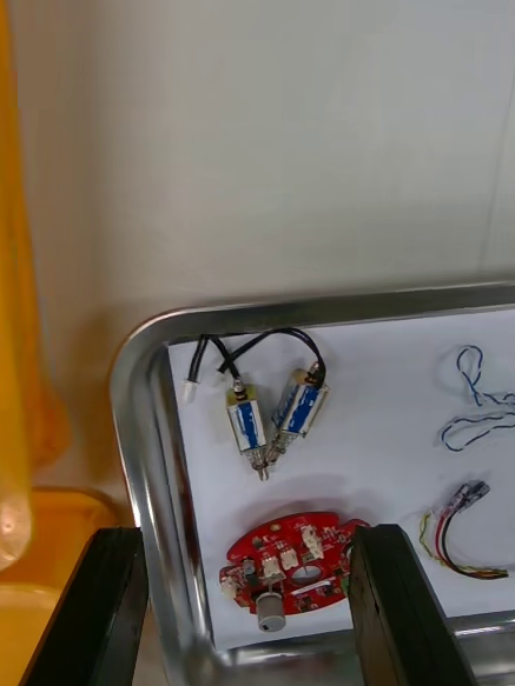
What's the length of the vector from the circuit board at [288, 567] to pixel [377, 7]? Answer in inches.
10.8 inches
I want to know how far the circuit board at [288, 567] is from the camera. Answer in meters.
0.262 meters
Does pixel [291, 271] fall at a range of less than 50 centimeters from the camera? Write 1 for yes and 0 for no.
1
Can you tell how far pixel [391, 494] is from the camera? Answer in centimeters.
26.7 centimeters
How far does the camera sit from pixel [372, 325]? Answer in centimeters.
22.8 centimeters
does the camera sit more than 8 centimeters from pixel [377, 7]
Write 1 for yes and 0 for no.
1
